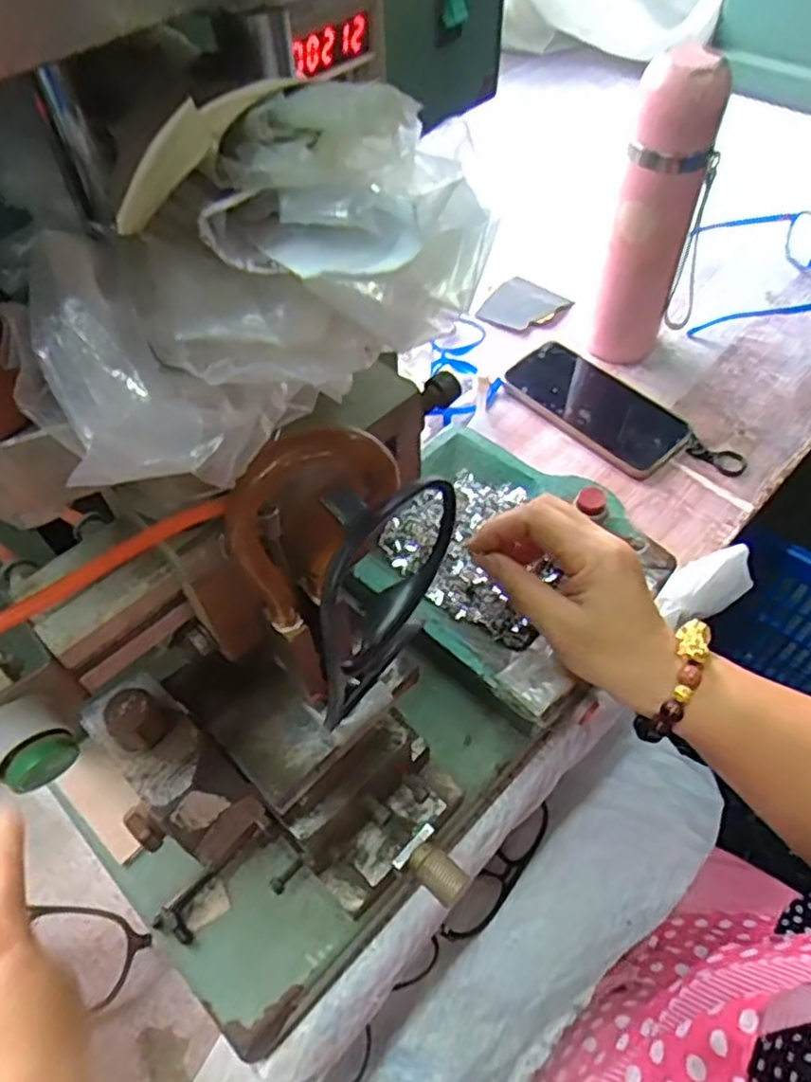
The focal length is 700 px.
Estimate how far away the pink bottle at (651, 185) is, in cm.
58.2
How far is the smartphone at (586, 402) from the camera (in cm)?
62.2
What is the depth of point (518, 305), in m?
0.70
